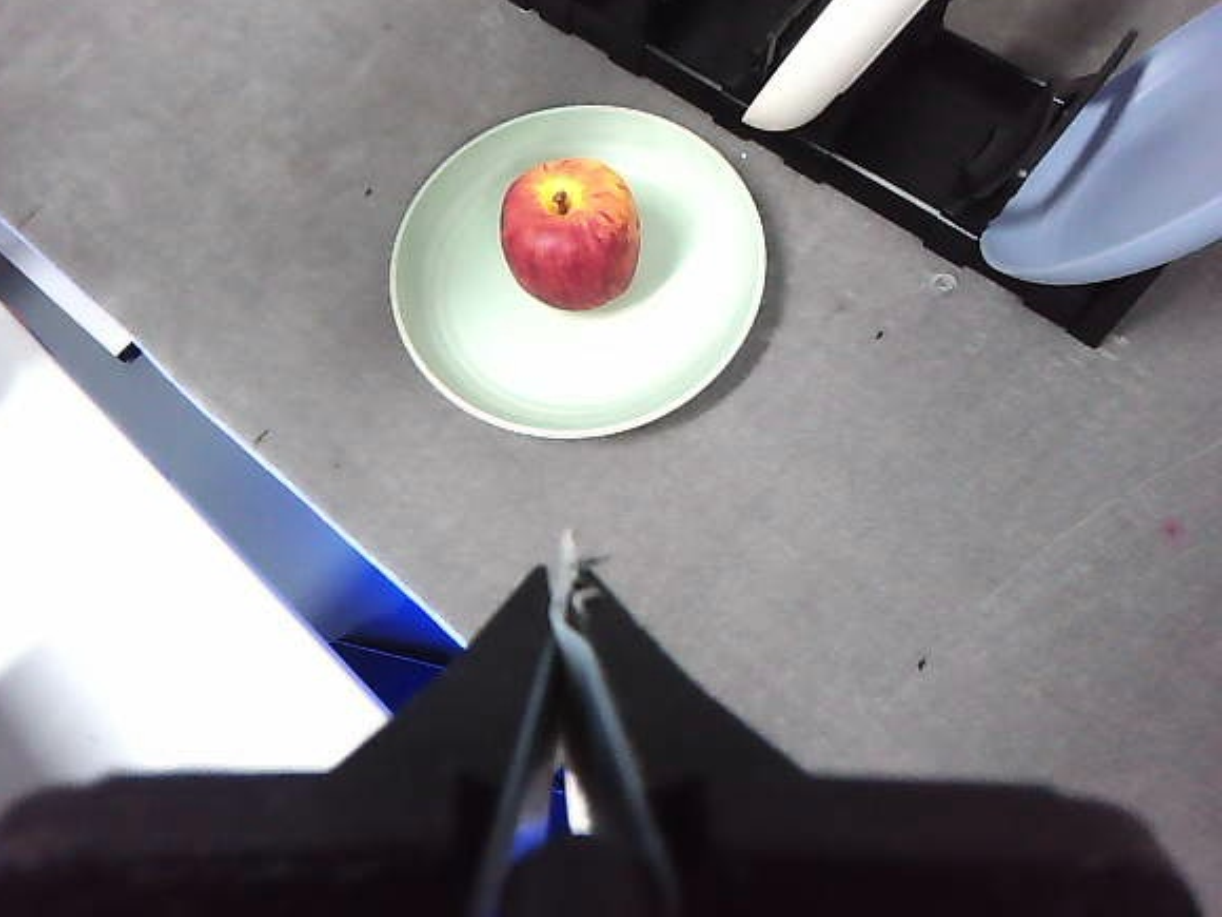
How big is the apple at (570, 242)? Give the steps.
Physical size ≈ 7.4 cm
Edge pixels: (570, 159), (570, 308)
Size in the image = 308 − 159 = 149 px
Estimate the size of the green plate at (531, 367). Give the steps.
Physical size ≈ 19.7 cm
Edge pixels: (390, 271), (763, 271)
Size in the image = 763 − 390 = 373 px
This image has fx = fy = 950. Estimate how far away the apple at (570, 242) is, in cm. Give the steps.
Distance from the camera = focal length × physical size / size in the image = 950 × 7.4 / 149 = 47.2 cm
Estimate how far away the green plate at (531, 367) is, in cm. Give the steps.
Distance from the camera = focal length × physical size / size in the image = 950 × 19.7 / 373 = 50.2 cm
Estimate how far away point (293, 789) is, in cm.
5.7
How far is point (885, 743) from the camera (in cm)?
42.1
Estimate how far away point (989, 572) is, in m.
0.442
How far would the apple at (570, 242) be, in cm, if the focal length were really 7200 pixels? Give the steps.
Distance from the camera = focal length × physical size / size in the image = 7200 × 7.4 / 149 = 357.6 cm
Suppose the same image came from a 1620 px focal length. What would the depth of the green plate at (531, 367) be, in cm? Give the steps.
Distance from the camera = focal length × physical size / size in the image = 1620 × 19.7 / 373 = 85.6 cm
